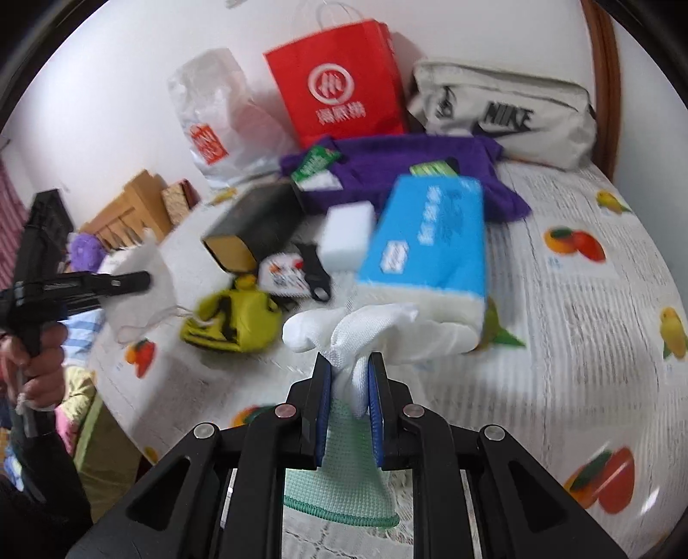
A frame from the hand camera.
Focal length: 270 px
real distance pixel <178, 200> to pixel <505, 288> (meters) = 1.042
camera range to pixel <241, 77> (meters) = 0.379
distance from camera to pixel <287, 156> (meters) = 0.440
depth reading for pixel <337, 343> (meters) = 0.112
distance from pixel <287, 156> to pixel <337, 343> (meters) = 0.442
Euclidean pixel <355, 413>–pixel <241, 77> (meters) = 0.611
